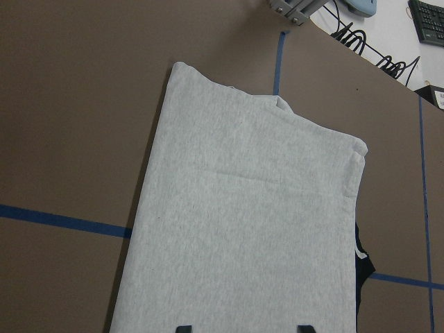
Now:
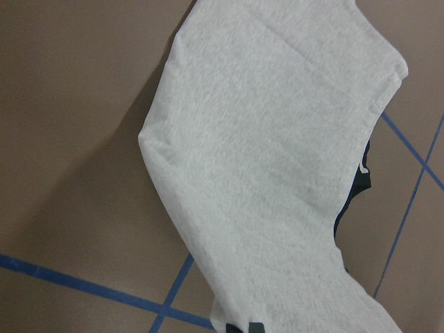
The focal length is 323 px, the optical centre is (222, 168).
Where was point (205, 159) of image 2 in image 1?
out of view
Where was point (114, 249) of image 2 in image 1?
out of view
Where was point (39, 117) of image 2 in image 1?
out of view
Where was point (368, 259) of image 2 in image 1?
out of view
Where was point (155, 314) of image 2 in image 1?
out of view
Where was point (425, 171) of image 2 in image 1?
[432, 287]
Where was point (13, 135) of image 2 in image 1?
out of view
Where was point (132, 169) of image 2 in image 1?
out of view
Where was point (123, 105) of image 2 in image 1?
out of view
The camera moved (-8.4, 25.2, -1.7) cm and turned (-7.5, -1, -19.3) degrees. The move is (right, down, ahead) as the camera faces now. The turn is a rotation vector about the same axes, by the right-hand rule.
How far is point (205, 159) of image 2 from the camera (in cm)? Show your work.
Same point in image 1: out of view, so can't triangulate
Estimated depth: about 34.6 cm
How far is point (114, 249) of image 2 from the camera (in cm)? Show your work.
Same point in image 1: out of view, so can't triangulate
Estimated depth: about 32.2 cm
